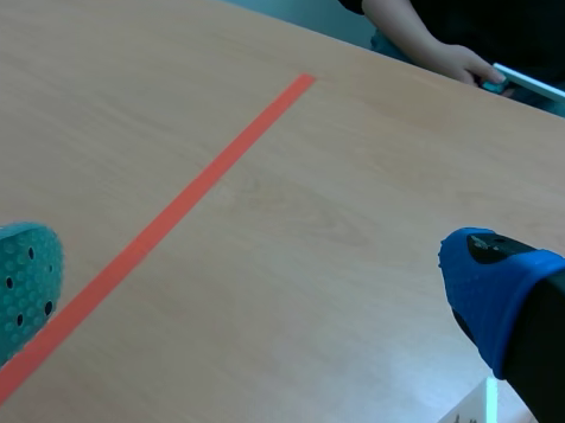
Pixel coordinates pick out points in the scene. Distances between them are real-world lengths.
distance between the spot at pixel (229, 63) and the spot at pixel (215, 312) - 34.4 cm
Distance (the spot at pixel (186, 66), the spot at pixel (438, 390)) - 45.7 cm
Euclidean the spot at pixel (519, 162)–the spot at pixel (235, 149) - 30.1 cm
estimated depth of the spot at pixel (235, 149) - 48.4 cm
